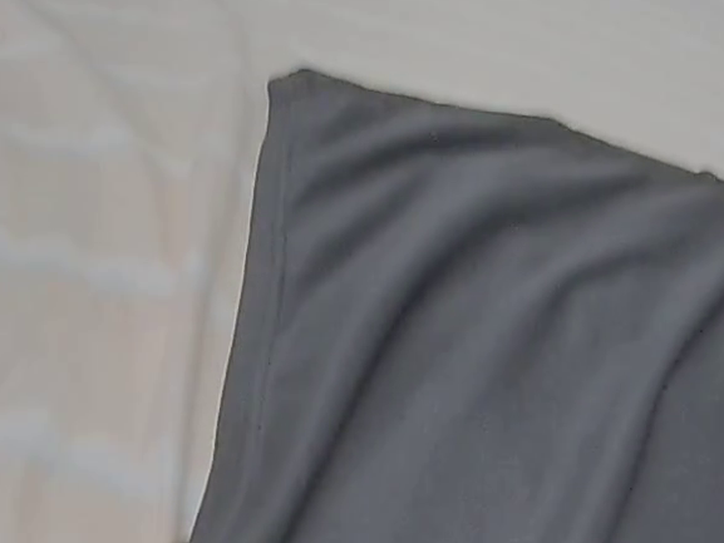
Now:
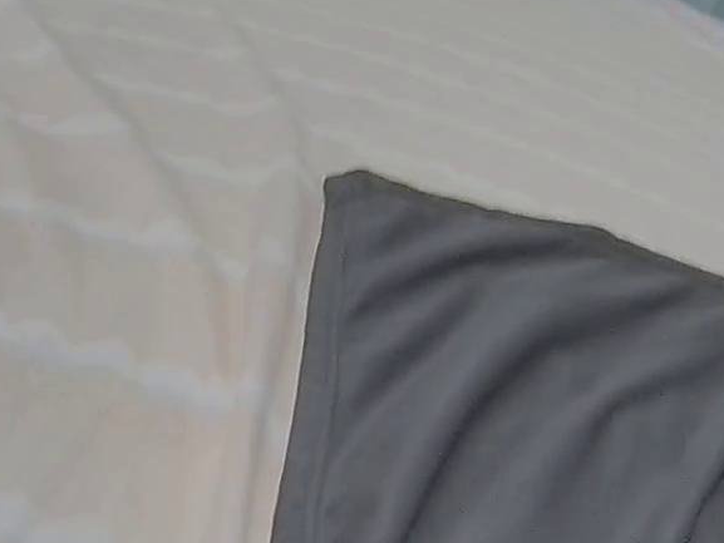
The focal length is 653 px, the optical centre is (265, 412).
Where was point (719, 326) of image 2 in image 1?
[678, 211]
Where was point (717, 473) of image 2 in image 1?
[682, 346]
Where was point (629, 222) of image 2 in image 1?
[581, 114]
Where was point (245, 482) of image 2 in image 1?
[191, 360]
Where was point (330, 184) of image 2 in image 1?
[274, 85]
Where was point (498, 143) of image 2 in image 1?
[447, 47]
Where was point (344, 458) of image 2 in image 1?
[292, 333]
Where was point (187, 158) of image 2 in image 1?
[128, 70]
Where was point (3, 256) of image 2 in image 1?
out of view
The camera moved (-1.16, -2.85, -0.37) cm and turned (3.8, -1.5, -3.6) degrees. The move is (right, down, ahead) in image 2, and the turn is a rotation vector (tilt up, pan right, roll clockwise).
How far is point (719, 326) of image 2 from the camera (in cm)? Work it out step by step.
Same point in image 1: (678, 211)
Lens distortion: too large to triangulate
Depth by eye ≈ 33.3 cm
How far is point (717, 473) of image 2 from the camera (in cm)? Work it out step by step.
Same point in image 1: (682, 346)
Lens distortion: too large to triangulate
Depth by eye ≈ 26.1 cm
